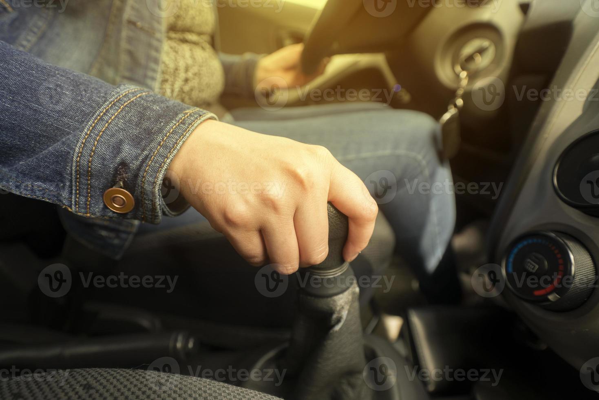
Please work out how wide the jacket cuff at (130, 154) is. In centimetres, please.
I'd say 10.5 cm.
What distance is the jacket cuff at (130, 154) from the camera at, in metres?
I'd say 0.261 m.
